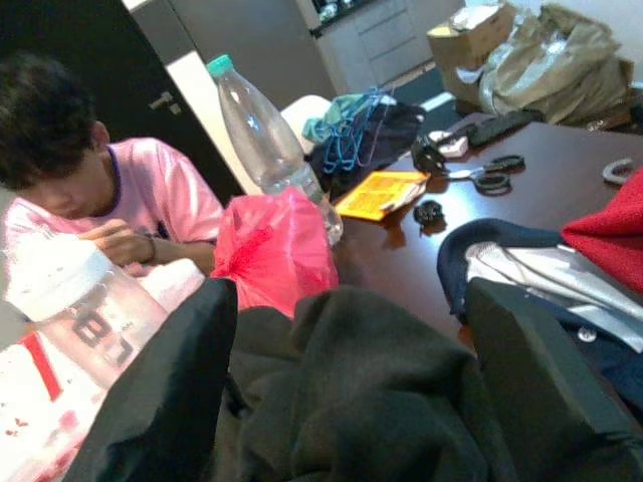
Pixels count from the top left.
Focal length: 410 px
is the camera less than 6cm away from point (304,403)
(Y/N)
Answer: N
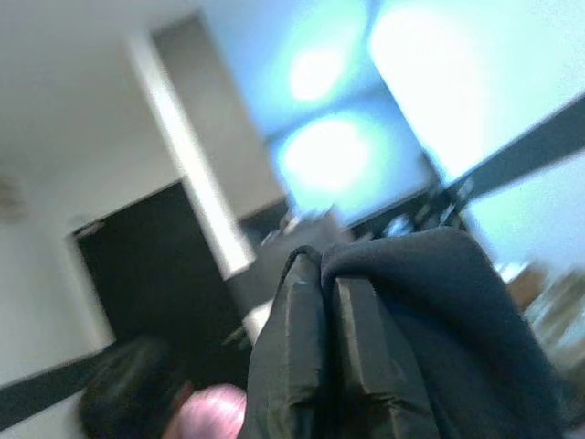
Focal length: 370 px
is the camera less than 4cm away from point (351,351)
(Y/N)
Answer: N
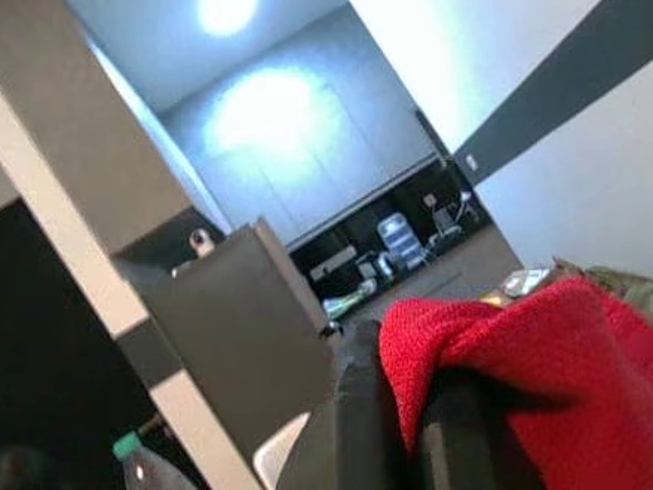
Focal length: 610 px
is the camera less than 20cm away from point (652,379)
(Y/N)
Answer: Y
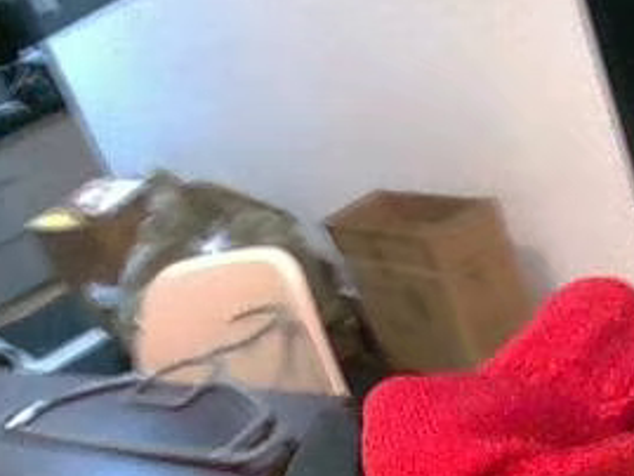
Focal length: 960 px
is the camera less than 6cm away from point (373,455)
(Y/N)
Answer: N
